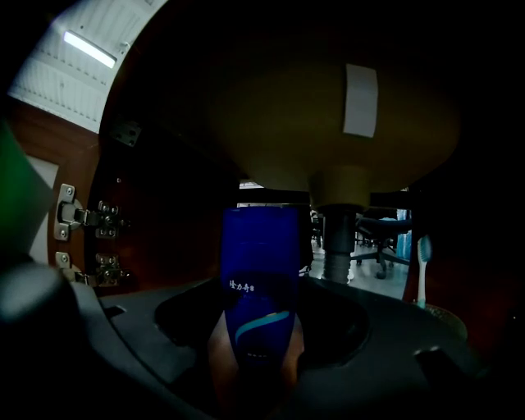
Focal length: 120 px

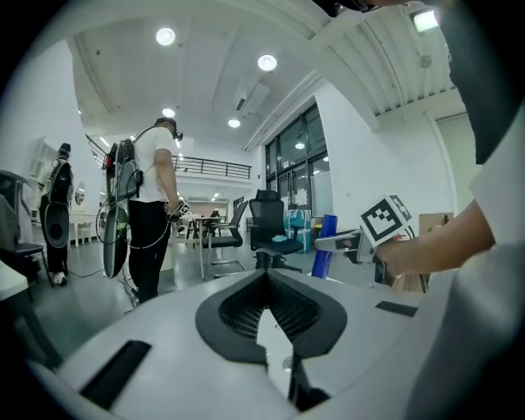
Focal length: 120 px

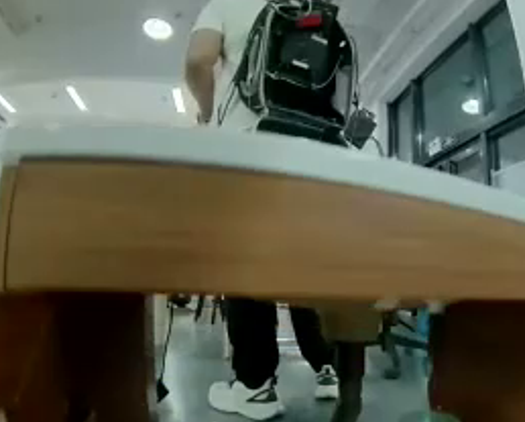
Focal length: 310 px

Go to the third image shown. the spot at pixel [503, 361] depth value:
33.0 centimetres
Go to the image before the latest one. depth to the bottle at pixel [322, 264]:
26.8 centimetres
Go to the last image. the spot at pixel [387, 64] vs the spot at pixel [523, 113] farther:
the spot at pixel [387, 64]
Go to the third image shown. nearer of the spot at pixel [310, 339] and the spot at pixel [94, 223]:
the spot at pixel [94, 223]
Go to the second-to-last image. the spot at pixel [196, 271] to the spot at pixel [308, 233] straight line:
205.9 centimetres
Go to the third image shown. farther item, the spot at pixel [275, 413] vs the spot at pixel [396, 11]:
the spot at pixel [396, 11]
